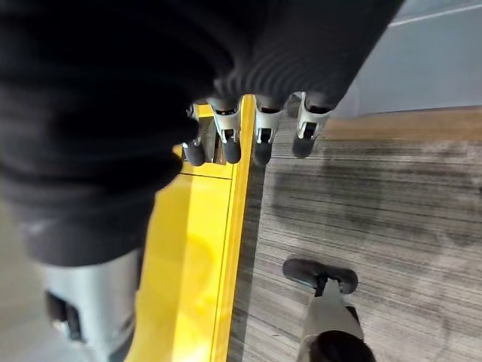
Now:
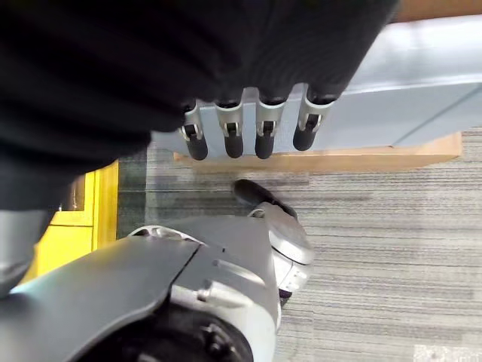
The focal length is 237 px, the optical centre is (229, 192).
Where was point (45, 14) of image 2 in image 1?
on the gripper
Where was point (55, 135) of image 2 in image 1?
on the gripper
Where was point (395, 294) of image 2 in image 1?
out of view
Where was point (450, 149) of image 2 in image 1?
out of view
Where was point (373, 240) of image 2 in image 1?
out of view
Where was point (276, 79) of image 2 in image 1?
on the gripper
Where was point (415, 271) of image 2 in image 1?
out of view
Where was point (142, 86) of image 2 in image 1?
on the gripper
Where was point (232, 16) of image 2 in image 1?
on the gripper
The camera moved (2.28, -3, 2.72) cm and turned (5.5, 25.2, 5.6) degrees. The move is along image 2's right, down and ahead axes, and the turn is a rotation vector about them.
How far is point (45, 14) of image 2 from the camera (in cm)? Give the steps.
Same point in image 1: it moves with the camera, so can't triangulate
Depth by eye: about 4.5 cm
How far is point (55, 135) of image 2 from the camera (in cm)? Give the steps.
Same point in image 1: it moves with the camera, so can't triangulate
Depth by eye: about 5.9 cm
